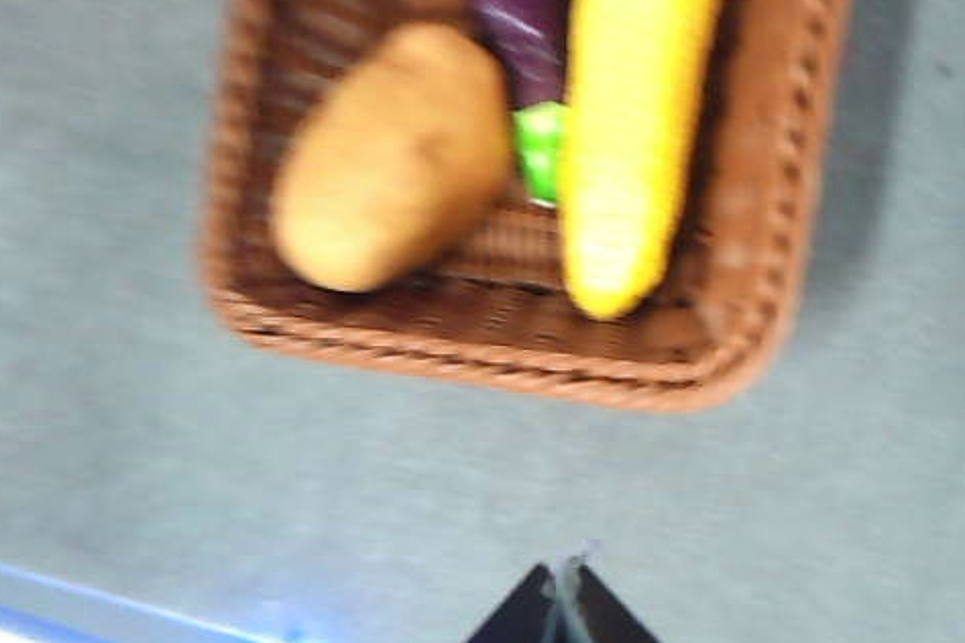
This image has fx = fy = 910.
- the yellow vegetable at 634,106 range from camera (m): 0.285
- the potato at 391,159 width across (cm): 6.1
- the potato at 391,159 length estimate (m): 0.093
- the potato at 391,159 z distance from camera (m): 0.282
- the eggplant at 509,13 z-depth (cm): 29.8
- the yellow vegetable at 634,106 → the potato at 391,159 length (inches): 3.0
